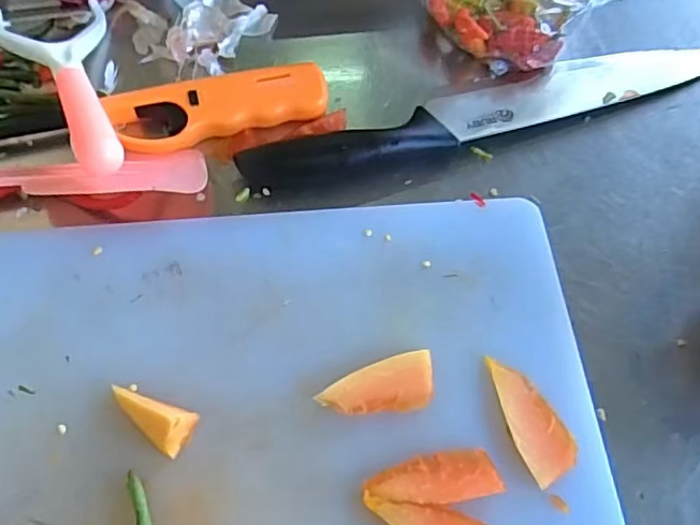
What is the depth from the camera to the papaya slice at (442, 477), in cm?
27.1
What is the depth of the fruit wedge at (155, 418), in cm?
27.7
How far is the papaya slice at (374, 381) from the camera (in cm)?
28.8
